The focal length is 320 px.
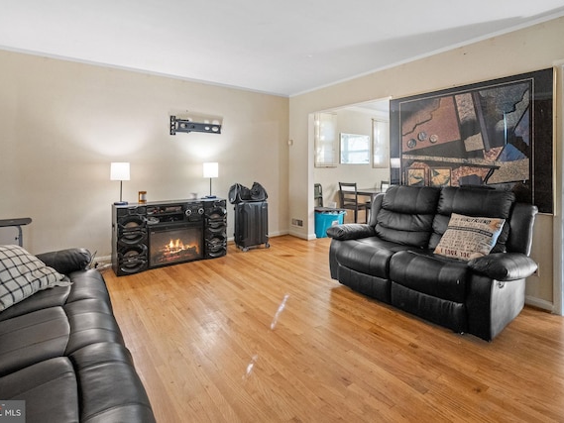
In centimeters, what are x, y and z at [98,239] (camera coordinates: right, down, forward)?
(-236, 36, 407)

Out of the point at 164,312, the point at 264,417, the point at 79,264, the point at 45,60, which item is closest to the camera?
the point at 264,417

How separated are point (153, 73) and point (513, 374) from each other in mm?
4814

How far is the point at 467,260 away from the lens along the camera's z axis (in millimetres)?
2670

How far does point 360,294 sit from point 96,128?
3666mm

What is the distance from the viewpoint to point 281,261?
4.38 metres

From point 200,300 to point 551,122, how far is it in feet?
11.4

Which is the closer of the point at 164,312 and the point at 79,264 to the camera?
the point at 79,264

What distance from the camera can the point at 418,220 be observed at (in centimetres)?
330

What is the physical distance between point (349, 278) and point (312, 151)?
293cm

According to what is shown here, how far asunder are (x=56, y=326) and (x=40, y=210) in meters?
2.80

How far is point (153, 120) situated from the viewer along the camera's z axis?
171 inches

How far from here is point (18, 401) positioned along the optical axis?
990 mm

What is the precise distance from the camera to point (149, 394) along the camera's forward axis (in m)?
1.75

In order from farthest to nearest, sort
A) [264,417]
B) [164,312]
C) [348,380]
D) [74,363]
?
[164,312]
[348,380]
[264,417]
[74,363]

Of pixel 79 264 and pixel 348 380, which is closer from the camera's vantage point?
pixel 348 380

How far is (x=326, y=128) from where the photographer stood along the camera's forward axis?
21.4 feet

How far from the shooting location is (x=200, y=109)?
15.6ft

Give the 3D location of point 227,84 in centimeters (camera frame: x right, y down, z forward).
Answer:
(-84, -194, 490)

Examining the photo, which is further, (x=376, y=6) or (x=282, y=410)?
(x=376, y=6)

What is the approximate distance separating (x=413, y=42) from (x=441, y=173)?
1.40 metres

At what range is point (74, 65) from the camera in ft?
12.3

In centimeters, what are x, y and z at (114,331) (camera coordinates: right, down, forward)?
(-83, 59, 157)
